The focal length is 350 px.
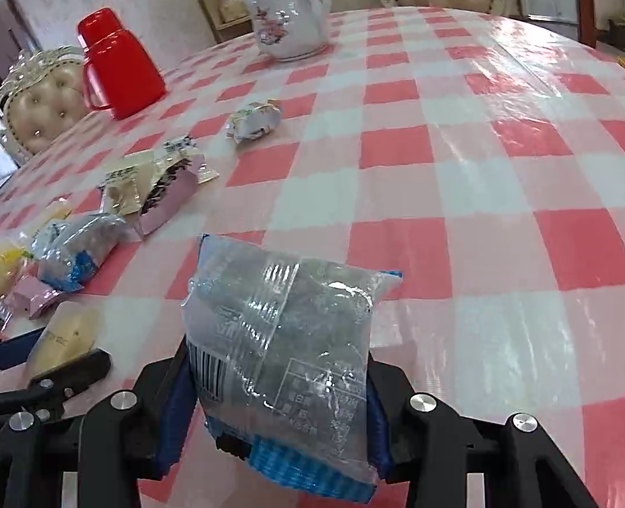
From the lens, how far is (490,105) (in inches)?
10.66

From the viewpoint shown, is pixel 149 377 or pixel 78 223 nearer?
pixel 149 377

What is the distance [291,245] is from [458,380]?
12.4cm

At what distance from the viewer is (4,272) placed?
0.801 feet

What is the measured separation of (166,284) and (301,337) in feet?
0.516

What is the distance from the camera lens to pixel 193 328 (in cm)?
9.9

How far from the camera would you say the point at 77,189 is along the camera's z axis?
40.6cm

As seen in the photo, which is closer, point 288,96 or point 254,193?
point 254,193

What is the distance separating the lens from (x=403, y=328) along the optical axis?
155 mm

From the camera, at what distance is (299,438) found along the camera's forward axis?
8.4 cm

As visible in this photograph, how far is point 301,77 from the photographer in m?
0.439

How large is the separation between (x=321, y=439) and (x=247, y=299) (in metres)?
0.044

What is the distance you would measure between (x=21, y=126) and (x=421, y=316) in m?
1.489

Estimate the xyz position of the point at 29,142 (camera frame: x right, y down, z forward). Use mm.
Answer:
(-1072, -429, 987)

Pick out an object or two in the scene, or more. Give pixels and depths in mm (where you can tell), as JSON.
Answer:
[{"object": "clear blue-edged snack bag", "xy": [281, 342]}, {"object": "cookie packet", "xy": [66, 336], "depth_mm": 183}]

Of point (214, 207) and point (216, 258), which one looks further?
point (214, 207)

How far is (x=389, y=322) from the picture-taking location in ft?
0.524

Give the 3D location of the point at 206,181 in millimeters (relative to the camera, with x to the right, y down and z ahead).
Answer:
(-93, -65, 300)
